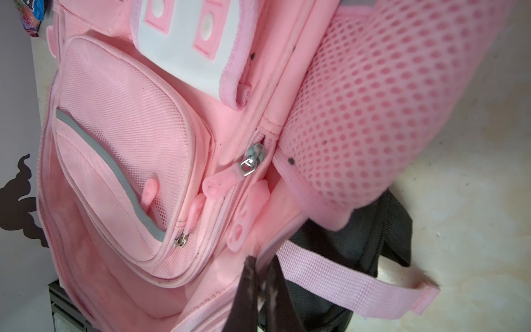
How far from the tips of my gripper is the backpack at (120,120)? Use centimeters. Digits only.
16.2
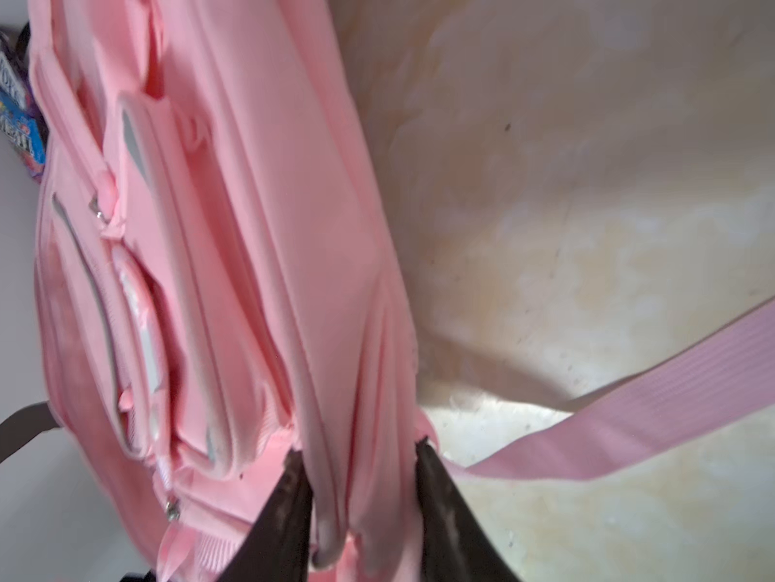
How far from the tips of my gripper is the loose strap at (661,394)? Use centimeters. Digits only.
13.3
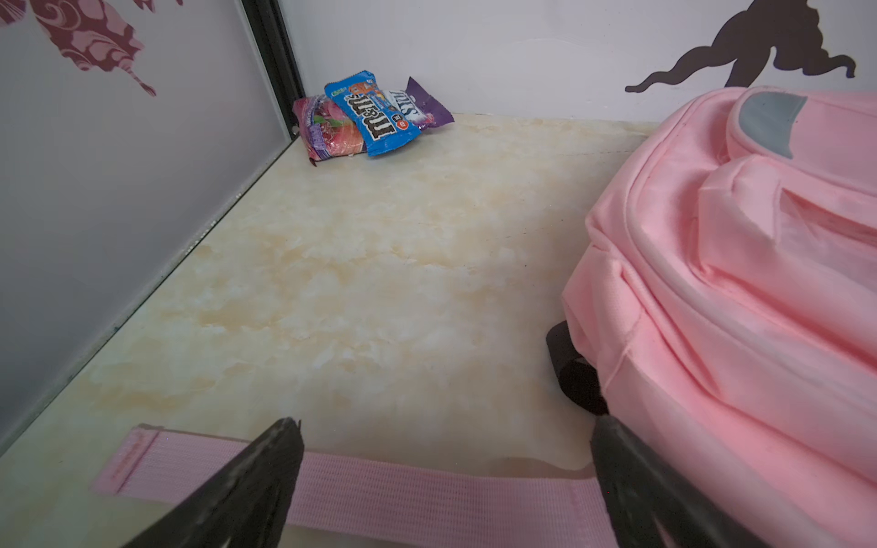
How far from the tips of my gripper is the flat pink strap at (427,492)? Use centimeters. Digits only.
6.2
